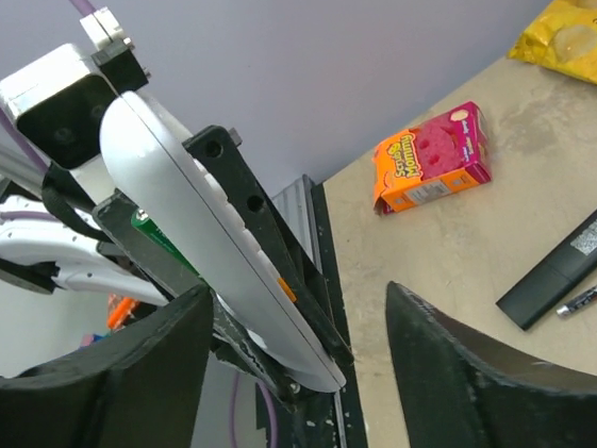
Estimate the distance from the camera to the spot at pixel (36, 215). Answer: 40.7 centimetres
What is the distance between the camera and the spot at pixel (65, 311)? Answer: 247.9 centimetres
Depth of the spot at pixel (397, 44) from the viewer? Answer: 59.9 centimetres
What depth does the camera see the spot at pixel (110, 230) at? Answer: 18.4 centimetres
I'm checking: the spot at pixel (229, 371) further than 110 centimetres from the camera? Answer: No
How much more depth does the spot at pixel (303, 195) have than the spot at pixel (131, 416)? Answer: 66.5 centimetres
